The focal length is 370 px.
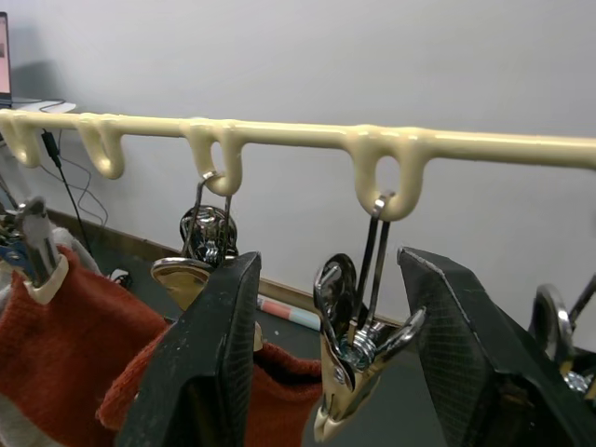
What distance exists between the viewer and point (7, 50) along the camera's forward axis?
0.883m

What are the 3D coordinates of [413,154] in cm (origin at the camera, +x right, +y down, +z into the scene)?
(3.1, -1.8, 9.9)

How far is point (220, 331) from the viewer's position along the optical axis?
0.067 metres

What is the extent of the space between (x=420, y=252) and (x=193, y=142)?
82 millimetres

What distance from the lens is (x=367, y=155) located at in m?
0.105

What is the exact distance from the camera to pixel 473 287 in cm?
7.6

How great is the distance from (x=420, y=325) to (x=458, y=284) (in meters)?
0.018

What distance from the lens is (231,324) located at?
0.227 feet

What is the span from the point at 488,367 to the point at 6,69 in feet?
3.898

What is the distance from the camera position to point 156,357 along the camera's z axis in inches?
2.50

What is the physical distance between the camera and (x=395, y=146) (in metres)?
0.101

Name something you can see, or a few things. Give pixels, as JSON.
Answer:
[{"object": "unused clip", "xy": [353, 362]}]

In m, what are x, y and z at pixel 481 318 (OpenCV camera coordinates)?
(0.034, 0.018, 0.068)

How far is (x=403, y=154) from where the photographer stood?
101 mm
